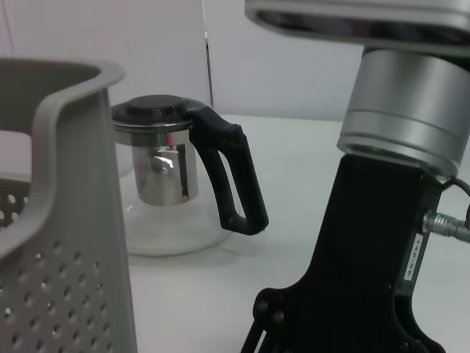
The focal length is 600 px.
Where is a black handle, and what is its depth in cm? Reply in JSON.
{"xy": [213, 136], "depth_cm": 46.7}
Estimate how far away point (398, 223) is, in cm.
23.6
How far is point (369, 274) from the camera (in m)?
0.238
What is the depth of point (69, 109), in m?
0.216
